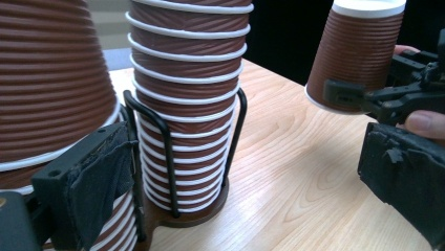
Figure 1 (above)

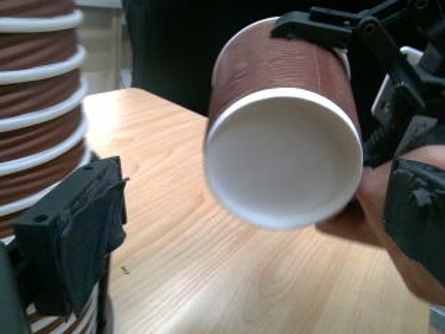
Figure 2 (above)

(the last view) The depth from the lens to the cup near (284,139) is 12.3 centimeters.
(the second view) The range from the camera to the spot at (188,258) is 27.9 centimeters.
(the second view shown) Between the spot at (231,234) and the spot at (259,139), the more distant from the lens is the spot at (231,234).
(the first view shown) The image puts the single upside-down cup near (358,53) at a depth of 23.0 centimeters.
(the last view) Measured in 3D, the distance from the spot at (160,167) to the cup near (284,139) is 30.0 centimeters.
